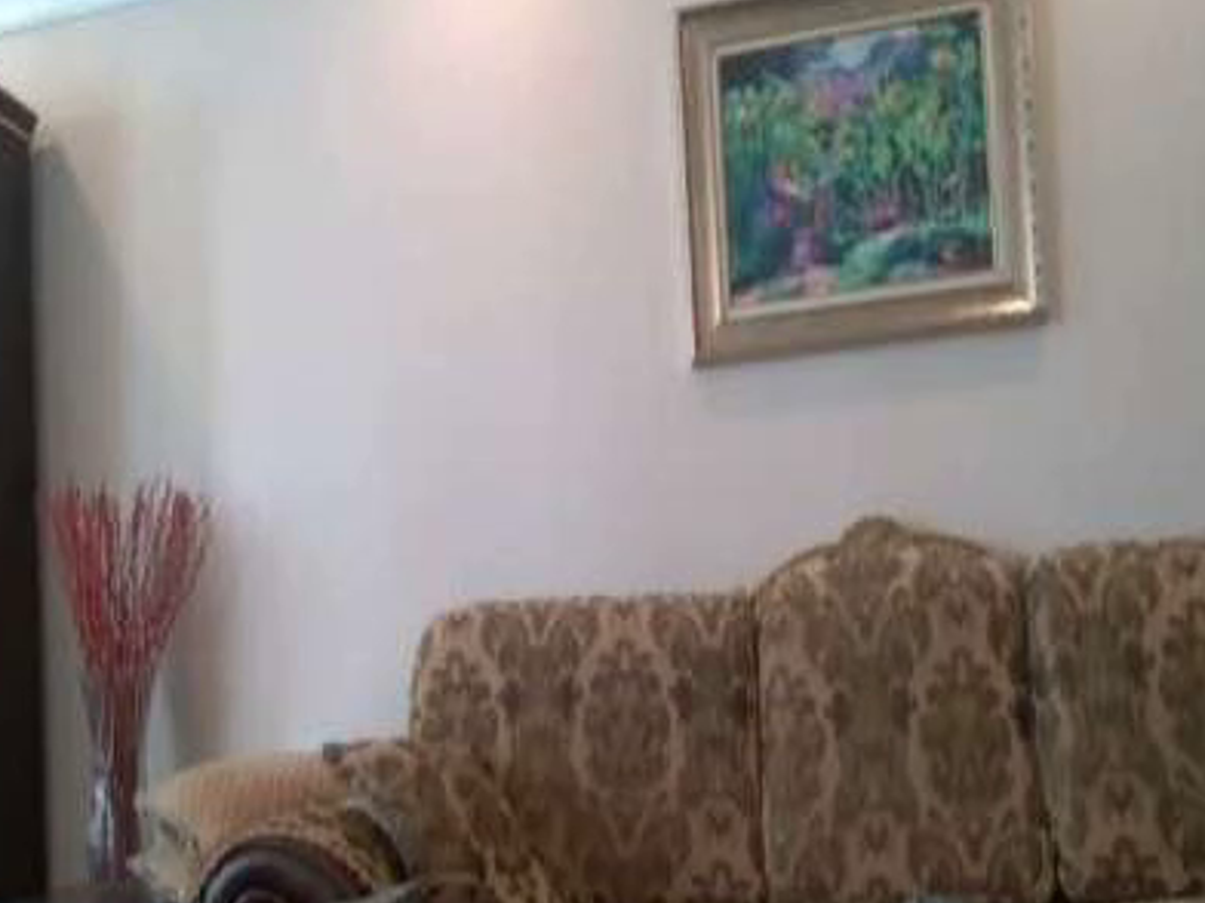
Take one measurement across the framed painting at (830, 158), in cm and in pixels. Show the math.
True span ≈ 77.0 cm
Edge pixels: (687, 168), (1033, 146)
Span in pixels = sqrt((1033 - 687)^2 + (168 - 146)^2) = 347 px
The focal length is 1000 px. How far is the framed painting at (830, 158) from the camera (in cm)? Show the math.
Depth = focal length * true span / span in pixels = 1000 * 77.0 / 347 = 221.9 cm
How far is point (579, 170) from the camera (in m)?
2.413
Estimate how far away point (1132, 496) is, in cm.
214.0
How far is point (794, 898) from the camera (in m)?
1.858
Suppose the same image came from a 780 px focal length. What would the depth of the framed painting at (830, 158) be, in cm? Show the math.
Depth = focal length * true span / span in pixels = 780 * 77.0 / 347 = 173.1 cm
